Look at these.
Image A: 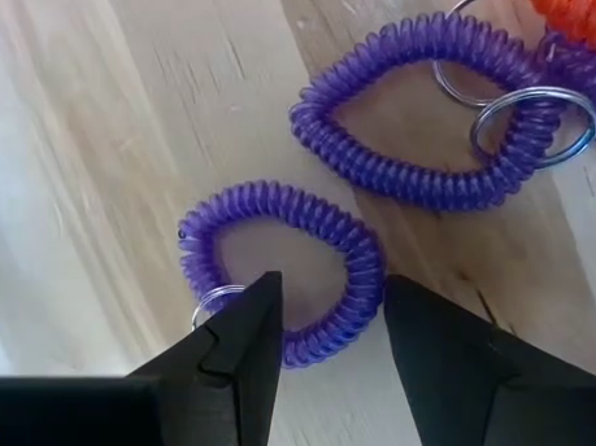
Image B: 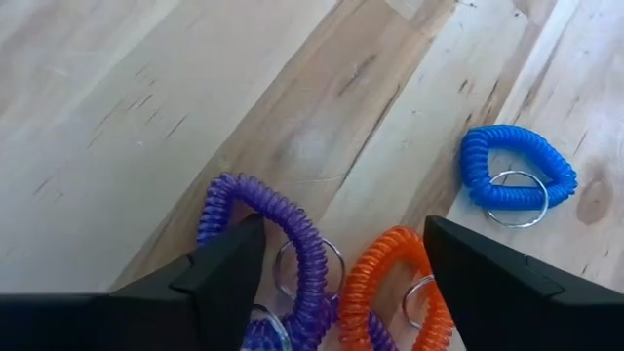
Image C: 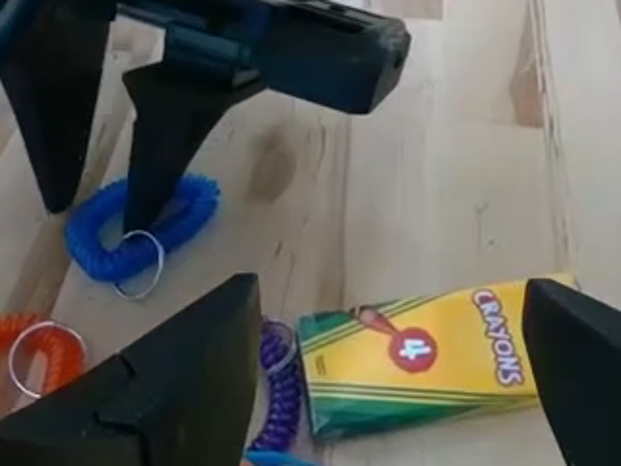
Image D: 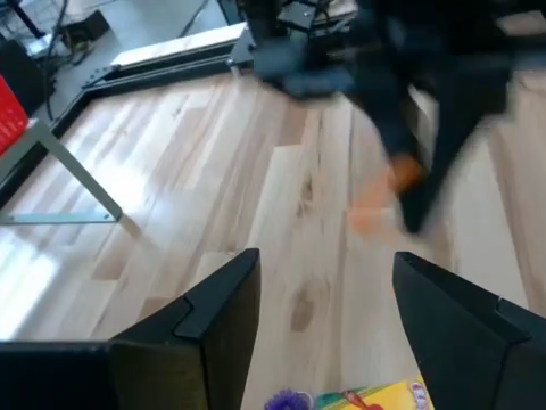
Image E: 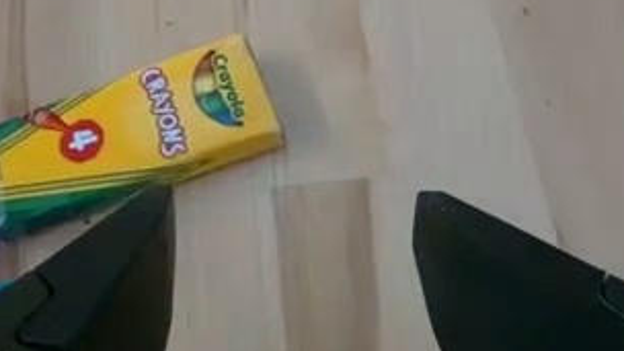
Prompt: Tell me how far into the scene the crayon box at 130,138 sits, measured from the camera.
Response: I'd say 20.8 cm.

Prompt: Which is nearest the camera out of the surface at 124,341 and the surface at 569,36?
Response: The surface at 124,341 is nearer.

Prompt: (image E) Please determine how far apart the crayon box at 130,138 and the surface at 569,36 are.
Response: I'd say 14.9 cm.

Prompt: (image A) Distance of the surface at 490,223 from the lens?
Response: 7.6 cm from the camera.

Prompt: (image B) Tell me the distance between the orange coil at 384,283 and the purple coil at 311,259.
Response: About 3.7 cm.

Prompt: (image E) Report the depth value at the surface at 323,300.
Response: Its depth is about 20.3 cm.

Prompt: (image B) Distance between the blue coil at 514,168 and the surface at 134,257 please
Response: Approximately 15.6 cm.

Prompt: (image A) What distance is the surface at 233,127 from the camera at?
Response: It's 8.5 cm away.

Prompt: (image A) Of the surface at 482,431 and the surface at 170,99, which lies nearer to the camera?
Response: The surface at 482,431, I think.

